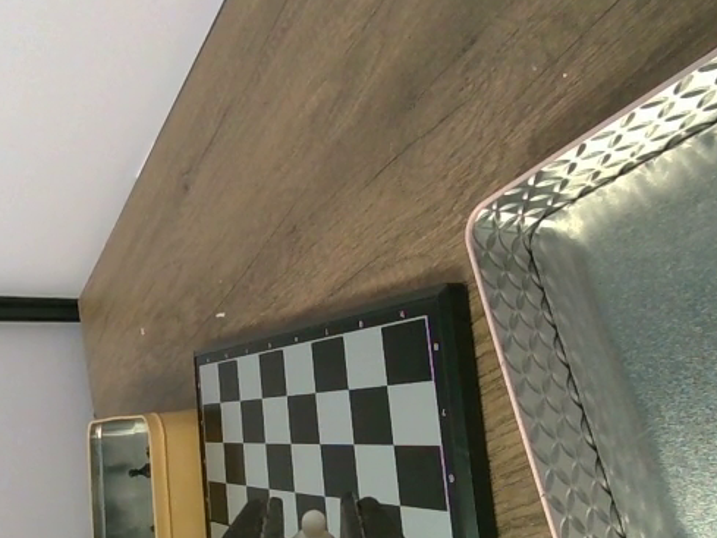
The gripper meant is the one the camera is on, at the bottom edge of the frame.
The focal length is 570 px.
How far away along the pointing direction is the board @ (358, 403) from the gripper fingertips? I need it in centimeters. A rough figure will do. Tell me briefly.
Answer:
20 centimeters forward.
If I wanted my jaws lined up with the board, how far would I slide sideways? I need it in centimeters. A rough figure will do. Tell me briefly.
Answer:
Maybe 3 centimeters right.
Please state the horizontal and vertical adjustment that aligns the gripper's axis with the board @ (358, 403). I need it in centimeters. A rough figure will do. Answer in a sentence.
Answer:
Shift 3 centimeters right and 11 centimeters down.
